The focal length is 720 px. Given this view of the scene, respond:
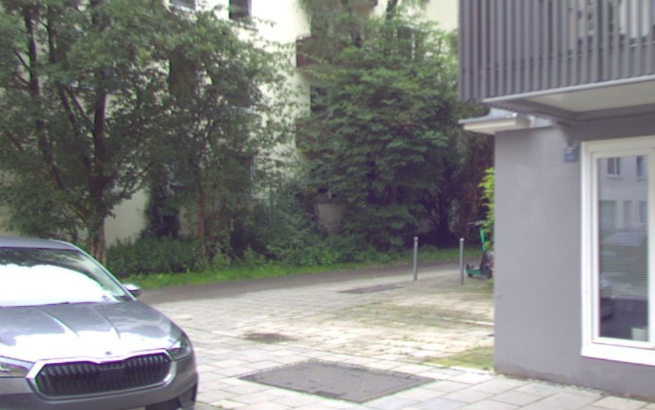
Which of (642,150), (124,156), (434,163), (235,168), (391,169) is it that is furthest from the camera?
(434,163)

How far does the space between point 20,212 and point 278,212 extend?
7.87 metres

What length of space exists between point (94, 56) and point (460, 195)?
13982 mm

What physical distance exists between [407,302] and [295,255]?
24.5 ft

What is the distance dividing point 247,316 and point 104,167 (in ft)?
20.5

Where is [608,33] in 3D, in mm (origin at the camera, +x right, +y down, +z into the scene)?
(1695, -1007, 4223)

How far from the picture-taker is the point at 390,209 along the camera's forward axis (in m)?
21.7

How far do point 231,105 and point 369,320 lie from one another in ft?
30.1

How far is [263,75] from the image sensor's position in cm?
1725

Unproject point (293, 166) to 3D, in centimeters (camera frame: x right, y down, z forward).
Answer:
(-106, -123, 2410)

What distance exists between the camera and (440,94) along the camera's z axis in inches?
821

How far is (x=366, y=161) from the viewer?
20242mm

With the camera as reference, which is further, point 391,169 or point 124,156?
point 391,169

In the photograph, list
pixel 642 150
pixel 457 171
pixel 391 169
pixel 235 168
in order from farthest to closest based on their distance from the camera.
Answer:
pixel 457 171 > pixel 391 169 > pixel 235 168 > pixel 642 150

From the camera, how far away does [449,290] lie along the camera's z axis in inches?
566

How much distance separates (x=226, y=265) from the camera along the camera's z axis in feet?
60.2

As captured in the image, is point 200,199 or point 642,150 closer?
point 642,150

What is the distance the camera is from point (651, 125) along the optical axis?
18.2 ft

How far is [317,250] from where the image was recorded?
66.3 feet

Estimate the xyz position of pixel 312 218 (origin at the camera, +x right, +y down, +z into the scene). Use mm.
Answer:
(-394, 411, 22176)

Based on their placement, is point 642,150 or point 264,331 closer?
point 642,150

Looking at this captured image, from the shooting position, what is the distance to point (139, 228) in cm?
2191

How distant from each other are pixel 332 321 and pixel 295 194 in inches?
466
